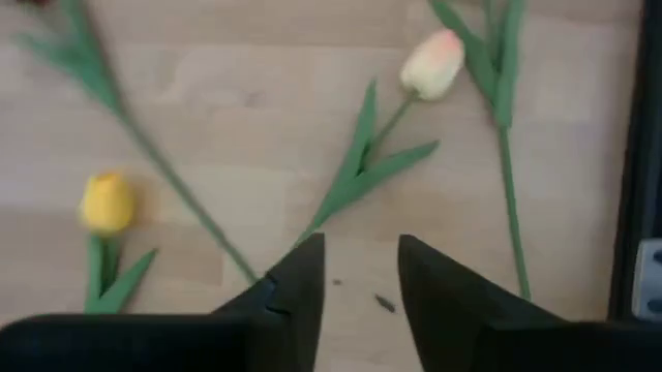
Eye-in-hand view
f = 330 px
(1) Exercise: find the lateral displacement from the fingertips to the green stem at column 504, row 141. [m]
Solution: About 0.113 m right.
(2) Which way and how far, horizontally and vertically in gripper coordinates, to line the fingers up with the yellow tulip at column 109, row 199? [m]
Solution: It's 0.174 m left and 0.037 m down.
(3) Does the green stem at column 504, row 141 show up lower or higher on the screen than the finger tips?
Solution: The green stem at column 504, row 141 is higher in the photo.
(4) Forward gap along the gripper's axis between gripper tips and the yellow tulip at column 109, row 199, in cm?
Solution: About 12.7 cm, forward only.
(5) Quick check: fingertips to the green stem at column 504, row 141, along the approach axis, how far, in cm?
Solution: Approximately 13.9 cm.
